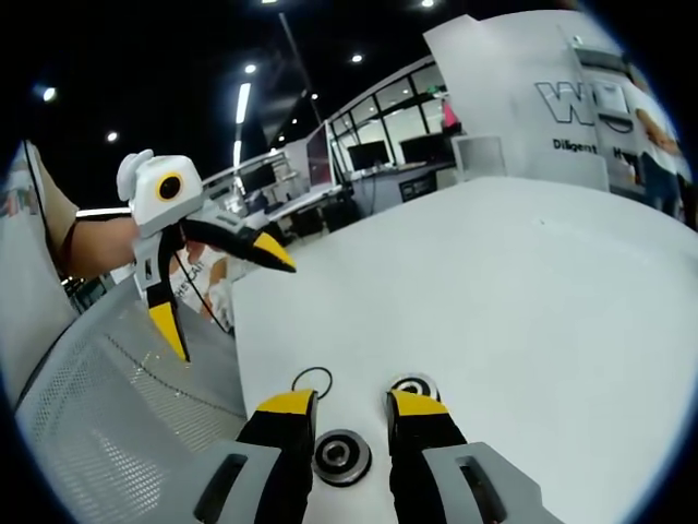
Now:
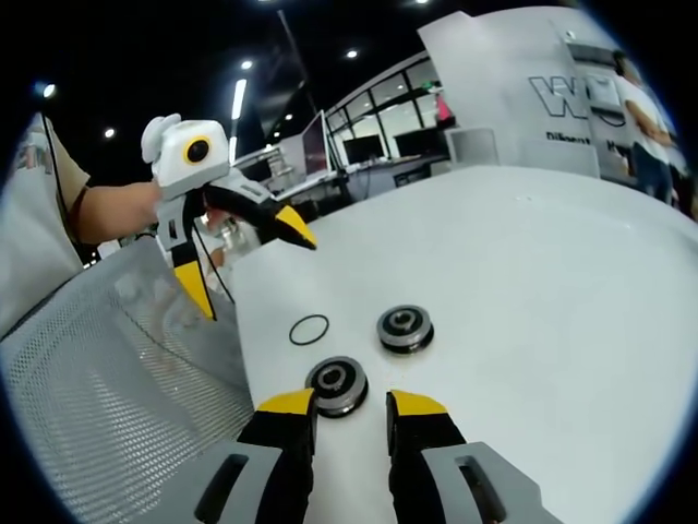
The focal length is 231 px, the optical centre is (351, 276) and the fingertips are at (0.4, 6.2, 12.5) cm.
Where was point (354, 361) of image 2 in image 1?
[356, 435]
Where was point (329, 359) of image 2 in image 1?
[332, 432]
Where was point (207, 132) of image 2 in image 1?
[178, 168]
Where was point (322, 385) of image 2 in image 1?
[326, 461]
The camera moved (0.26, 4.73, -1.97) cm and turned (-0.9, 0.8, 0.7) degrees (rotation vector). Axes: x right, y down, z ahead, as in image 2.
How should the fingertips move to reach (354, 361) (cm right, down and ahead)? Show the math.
Same point in image 1: (356, 435)
Lens distortion: too large to triangulate
Depth ≈ 14.9 cm
Right of the camera ≈ 0.2 cm
Down from the camera ≈ 5.8 cm
From the fingertips = (right, down, depth) - fingertips = (0.2, 5.8, 14.9) - (0.4, 6.2, 12.5) = (-0.2, -0.4, 2.4) cm
Would closing now pinch that exact spot? no
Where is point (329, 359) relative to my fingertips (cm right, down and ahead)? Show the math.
Same point in image 1: (332, 432)
Lens distortion: too large to triangulate
Depth ≈ 15.8 cm
Right of the camera ≈ -1.6 cm
Down from the camera ≈ 6.0 cm
From the fingertips = (right, down, depth) - fingertips = (-1.6, 6.0, 15.8) - (0.4, 6.2, 12.5) = (-2.0, -0.2, 3.3) cm
Would closing now pinch that exact spot? no
